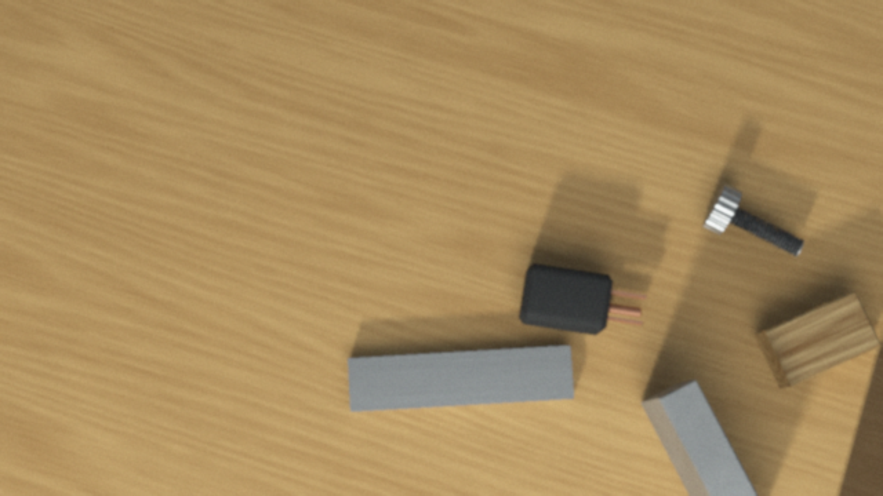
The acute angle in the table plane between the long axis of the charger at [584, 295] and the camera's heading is 83 degrees.
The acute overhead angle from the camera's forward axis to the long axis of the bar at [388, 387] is 85 degrees.
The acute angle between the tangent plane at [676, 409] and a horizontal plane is 1 degree.
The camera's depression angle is 82 degrees.
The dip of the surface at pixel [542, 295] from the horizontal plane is 0 degrees.
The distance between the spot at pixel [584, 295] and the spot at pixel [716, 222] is 76 mm.
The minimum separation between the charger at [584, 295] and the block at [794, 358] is 58 mm.
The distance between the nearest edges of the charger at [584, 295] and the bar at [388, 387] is 7 mm.
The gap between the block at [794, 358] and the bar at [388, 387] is 92 mm.
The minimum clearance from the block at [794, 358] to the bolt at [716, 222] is 26 mm.
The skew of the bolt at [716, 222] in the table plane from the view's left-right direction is 27 degrees.
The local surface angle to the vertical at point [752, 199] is 90 degrees.
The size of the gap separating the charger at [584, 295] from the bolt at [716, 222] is 46 mm.
